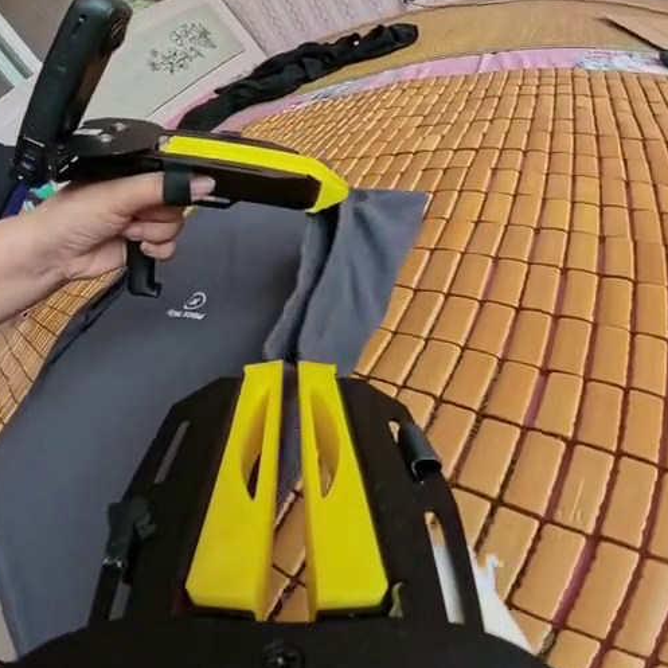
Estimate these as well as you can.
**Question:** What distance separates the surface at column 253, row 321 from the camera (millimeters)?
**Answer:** The depth is 290 mm.

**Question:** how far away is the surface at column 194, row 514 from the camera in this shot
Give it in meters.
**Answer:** Close to 0.06 m.

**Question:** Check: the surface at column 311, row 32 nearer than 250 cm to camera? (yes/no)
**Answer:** yes

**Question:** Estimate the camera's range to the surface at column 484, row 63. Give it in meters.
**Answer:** It's about 0.50 m away.

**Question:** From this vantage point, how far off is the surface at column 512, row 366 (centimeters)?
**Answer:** Maybe 19 cm.

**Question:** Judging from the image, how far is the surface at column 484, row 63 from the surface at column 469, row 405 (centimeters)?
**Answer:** Close to 59 cm.

